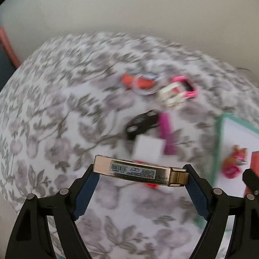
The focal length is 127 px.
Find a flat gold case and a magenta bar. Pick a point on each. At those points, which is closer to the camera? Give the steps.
Flat gold case: pixel (140, 170), depth ~ 9.9 cm
Magenta bar: pixel (166, 133), depth ~ 22.8 cm
Comparison: 9.9 < 22.8
Closer to the camera: flat gold case
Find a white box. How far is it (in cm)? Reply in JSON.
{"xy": [149, 148], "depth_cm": 19.8}
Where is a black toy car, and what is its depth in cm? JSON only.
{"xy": [142, 123], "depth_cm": 21.2}
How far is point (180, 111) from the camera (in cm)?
25.6
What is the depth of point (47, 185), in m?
0.19
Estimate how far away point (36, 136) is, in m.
0.23
